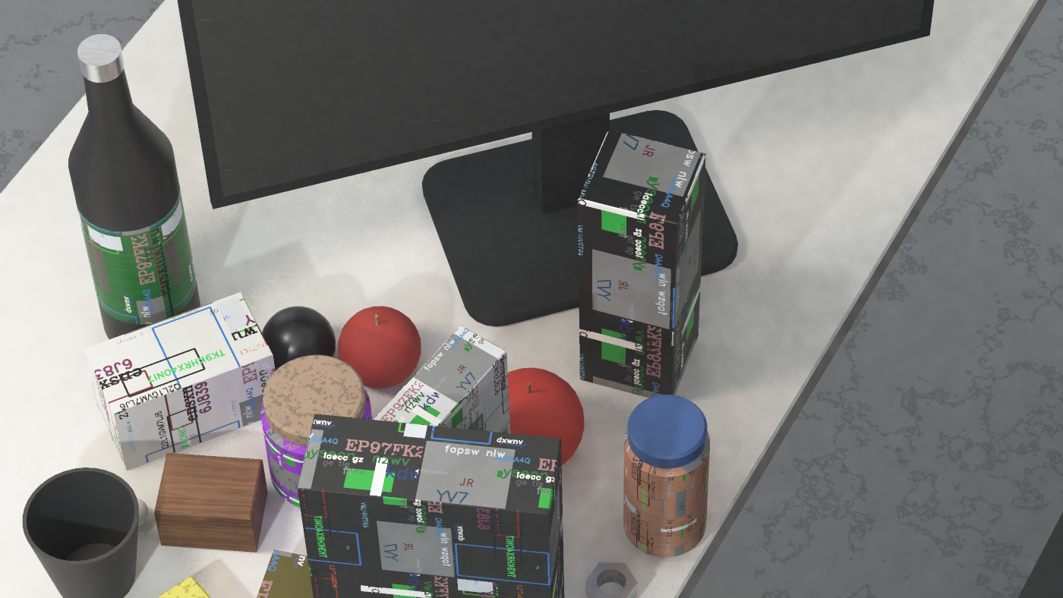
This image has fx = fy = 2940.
Depth to the nut at pixel x=611, y=575, please. Give it in feet. Answer in JSON. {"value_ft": 6.9}
i need the depth for the ball at pixel x=298, y=335
Give it in feet. Answer in JSON. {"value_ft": 7.1}
Range to the jar at pixel x=666, y=476? Give it in feet. Answer in JSON. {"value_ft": 6.7}
how far away is the ball at pixel x=298, y=335 from the nut at pixel x=611, y=575
Give it in feet. Answer in JSON. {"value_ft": 1.0}
At what distance from the camera does the surface at x=1023, y=128 appear? Give it in feet. Answer in JSON. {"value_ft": 10.6}
depth of the block at pixel x=211, y=502
Give it in feet. Answer in JSON. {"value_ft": 6.9}
What's the camera depth reading for the surface at x=919, y=322? Give it in feet. Answer in JSON. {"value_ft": 10.1}
Is the surface at x=280, y=404 nearer than 20 feet to the camera or not? Answer in JSON. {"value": true}
